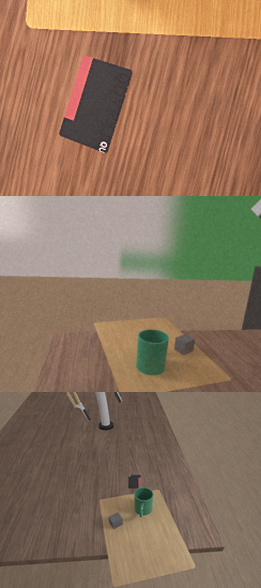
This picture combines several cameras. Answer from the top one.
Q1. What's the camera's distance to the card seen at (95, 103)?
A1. It's 0.46 m away.

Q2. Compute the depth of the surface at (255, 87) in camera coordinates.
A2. It's 0.42 m away.

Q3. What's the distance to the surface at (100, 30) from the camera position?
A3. The depth is 0.46 m.

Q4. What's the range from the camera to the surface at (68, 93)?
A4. 0.46 m from the camera.

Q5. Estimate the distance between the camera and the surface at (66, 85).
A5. It's about 0.46 m away.

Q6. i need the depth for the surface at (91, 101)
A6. Approximately 0.46 m.

